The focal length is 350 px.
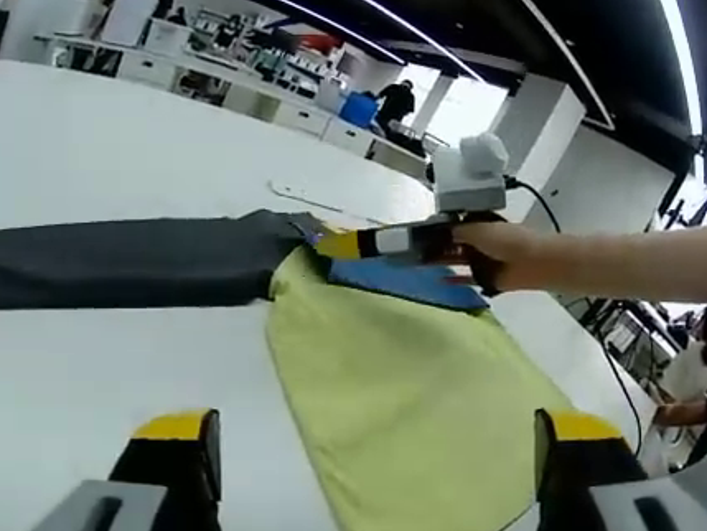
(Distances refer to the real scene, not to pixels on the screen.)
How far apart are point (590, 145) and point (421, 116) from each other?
301.9cm

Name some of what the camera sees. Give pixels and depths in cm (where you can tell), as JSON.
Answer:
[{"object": "power strip", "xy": [325, 198], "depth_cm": 60.2}, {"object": "dark grey sleeve", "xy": [103, 263], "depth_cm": 22.0}, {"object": "white table", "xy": [28, 375]}, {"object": "blue sleeve", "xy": [399, 281], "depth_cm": 43.6}]

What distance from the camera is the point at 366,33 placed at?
5.606 meters

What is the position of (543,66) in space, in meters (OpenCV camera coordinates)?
(2.536, -2.722, 3.646)

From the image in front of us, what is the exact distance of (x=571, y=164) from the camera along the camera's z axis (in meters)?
4.414

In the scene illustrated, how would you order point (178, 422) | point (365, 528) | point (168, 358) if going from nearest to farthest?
point (178, 422) < point (365, 528) < point (168, 358)

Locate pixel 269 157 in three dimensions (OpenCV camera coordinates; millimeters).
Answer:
(-173, -219, 672)

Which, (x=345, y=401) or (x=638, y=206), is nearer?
(x=345, y=401)

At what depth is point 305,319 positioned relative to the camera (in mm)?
285

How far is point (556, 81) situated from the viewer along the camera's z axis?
359.8 cm

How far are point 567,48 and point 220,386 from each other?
424.6 cm

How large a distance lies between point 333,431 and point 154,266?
0.187m

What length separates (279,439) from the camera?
0.606 ft

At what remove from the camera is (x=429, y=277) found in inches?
19.14

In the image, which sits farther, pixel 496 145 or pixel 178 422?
pixel 496 145

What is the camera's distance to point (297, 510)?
148mm

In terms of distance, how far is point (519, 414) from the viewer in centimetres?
30.7

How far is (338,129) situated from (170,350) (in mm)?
2490
